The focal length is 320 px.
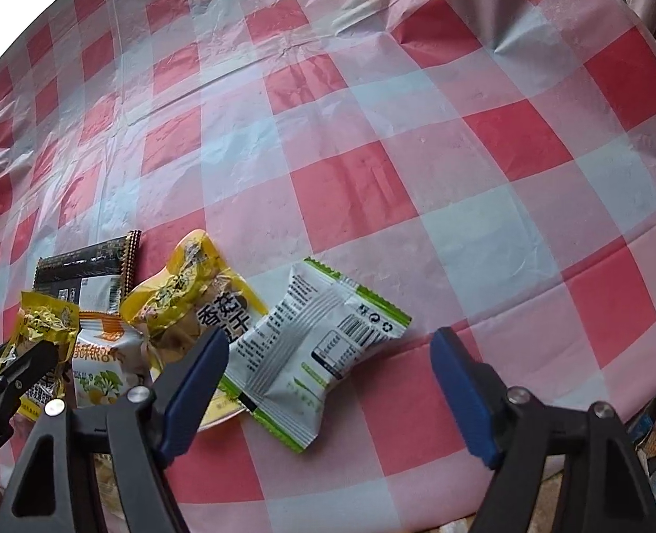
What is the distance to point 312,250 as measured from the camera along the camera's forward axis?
6.30 inches

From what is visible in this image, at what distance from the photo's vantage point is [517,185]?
149mm

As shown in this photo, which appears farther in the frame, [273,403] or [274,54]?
[274,54]

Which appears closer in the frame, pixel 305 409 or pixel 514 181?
pixel 305 409

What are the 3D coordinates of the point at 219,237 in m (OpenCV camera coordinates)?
(-0.061, -0.016, 0.174)

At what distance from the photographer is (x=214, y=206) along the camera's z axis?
18.3cm

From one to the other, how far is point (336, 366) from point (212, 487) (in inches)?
3.67

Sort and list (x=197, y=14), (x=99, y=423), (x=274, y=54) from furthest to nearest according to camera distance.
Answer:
1. (x=197, y=14)
2. (x=274, y=54)
3. (x=99, y=423)

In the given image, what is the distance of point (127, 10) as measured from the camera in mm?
251

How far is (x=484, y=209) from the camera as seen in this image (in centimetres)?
14.9

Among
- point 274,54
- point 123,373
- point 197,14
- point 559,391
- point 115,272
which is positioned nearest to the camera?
point 559,391

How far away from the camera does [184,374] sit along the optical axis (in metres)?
0.082

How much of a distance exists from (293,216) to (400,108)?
9.8 cm

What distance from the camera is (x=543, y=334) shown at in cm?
12.2

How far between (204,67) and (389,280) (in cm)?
25.9

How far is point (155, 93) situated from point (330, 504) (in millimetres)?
349

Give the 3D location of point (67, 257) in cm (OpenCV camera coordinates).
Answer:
(-19.1, -0.3, 18.0)

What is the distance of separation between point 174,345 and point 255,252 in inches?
2.52

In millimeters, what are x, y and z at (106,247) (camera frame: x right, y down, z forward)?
(-144, -10, 173)

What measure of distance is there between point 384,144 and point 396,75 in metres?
0.068

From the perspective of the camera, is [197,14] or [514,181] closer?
[514,181]

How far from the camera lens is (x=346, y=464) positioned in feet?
0.398

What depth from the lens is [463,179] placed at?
6.18 inches
